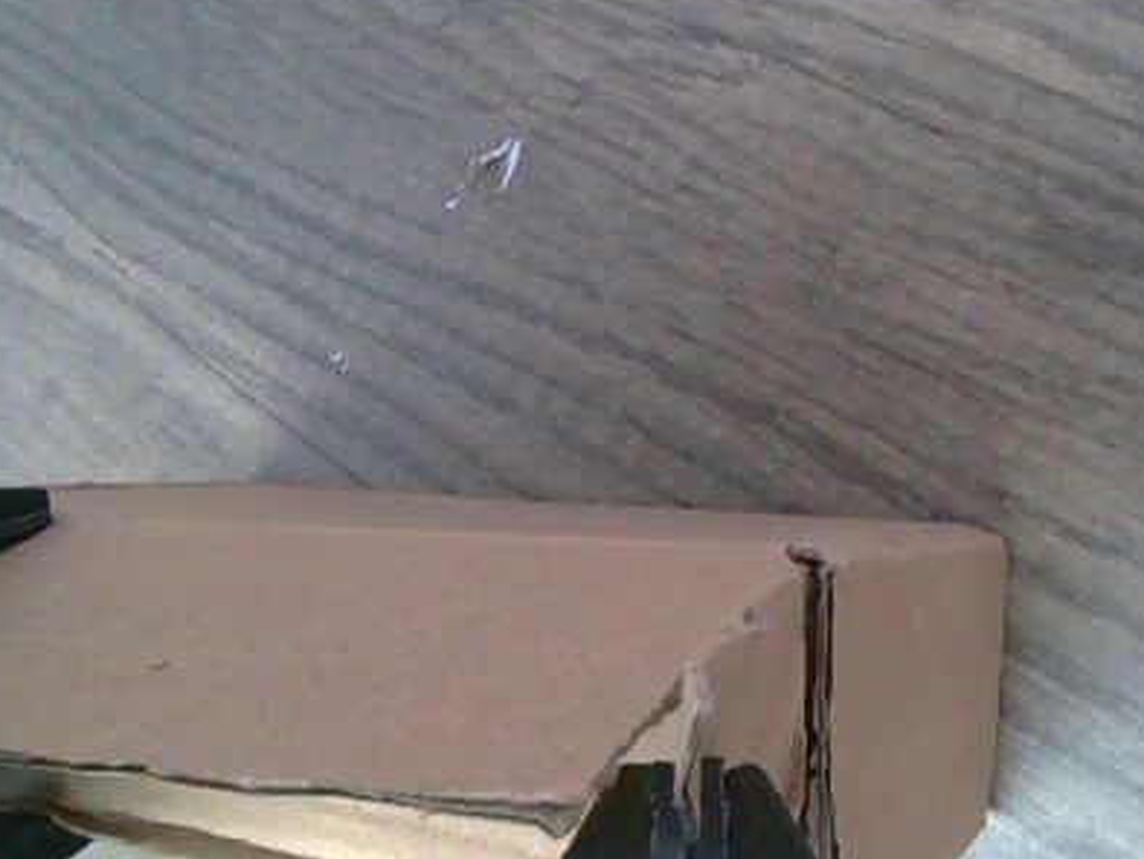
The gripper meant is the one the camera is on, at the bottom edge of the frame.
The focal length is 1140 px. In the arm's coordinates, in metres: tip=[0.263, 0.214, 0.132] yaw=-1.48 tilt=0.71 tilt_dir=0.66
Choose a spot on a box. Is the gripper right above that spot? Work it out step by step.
Box: pixel (367, 703)
Where the gripper would land: (839, 759)
Error right in the picture ≈ -0.030 m
Error up in the picture ≈ 0.010 m
Picture right, in the arm's axes = (cos(yaw), sin(yaw)) = (cos(-1.48), sin(-1.48)) = (0.091, -0.996)
Picture up, in the arm's axes = (-sin(yaw), cos(yaw)) = (0.996, 0.091)
Move = error right · picture right + error up · picture up = -0.030 · (0.091, -0.996) + 0.010 · (0.996, 0.091) = (0.007, 0.031) m
Target = tip + move = (0.263, 0.214) + (0.007, 0.031) = (0.270, 0.245) m
Distance to move = √(0.007² + 0.031²) = 0.032 m
Lined up (within 0.02 m)? 0.032 ≥ 0.02, so no
